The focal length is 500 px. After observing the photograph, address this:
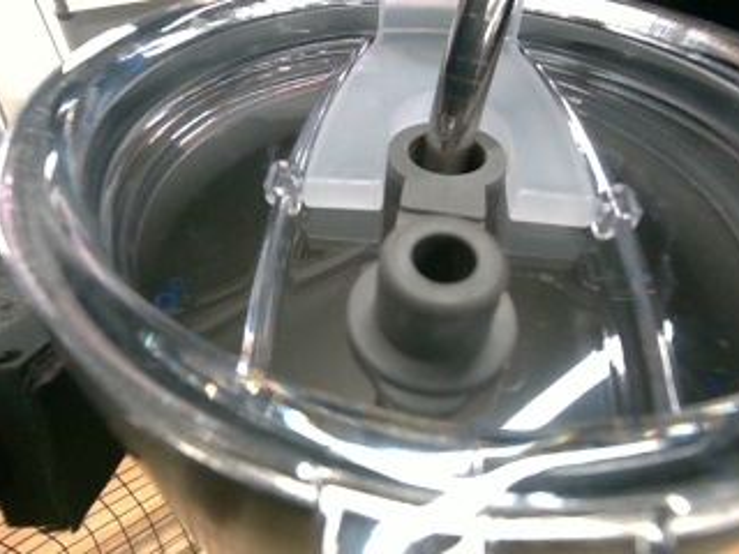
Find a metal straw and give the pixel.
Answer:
[474,58]

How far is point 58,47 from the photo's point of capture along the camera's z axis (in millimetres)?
1602

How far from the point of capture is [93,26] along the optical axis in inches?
59.98

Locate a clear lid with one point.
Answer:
(439, 301)

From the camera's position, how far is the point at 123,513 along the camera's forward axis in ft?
0.910

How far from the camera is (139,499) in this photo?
0.928 feet
